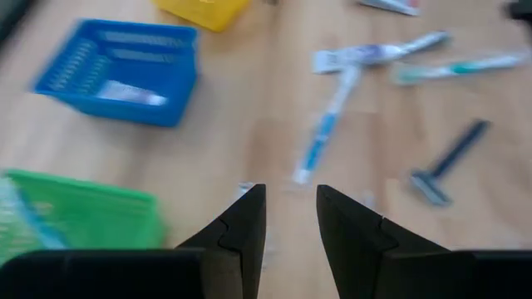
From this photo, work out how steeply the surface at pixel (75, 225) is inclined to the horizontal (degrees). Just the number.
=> 0
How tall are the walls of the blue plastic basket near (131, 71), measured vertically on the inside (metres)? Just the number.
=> 0.052
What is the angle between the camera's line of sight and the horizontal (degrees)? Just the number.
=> 63
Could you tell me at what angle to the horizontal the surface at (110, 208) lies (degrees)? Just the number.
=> 79
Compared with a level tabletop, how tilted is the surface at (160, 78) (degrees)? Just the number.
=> 2
